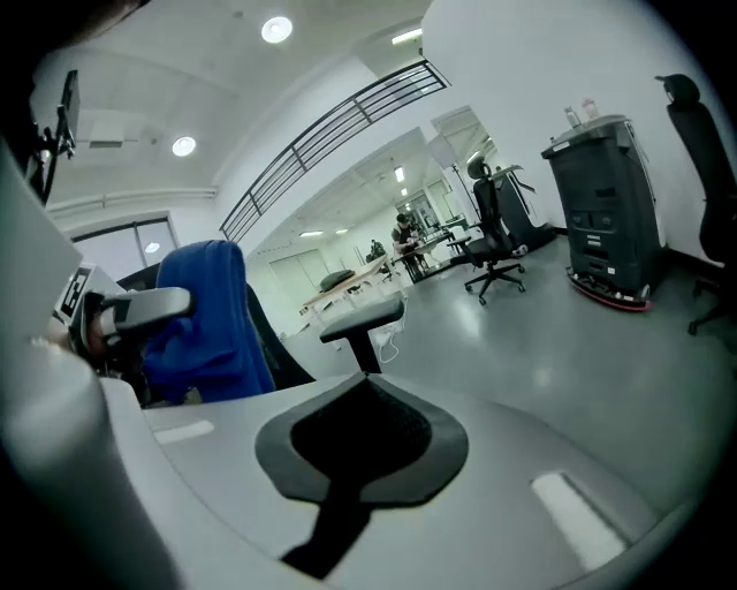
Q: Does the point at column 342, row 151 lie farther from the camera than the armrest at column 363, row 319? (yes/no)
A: yes
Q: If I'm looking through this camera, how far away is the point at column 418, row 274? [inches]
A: 126.2 in.
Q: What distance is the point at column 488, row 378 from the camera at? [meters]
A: Maybe 0.832 m.
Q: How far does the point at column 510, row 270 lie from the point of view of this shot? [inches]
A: 65.0 in from the camera.
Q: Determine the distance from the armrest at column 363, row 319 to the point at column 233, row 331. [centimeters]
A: About 27.7 cm.
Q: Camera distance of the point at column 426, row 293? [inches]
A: It's roughly 96.1 in from the lens.
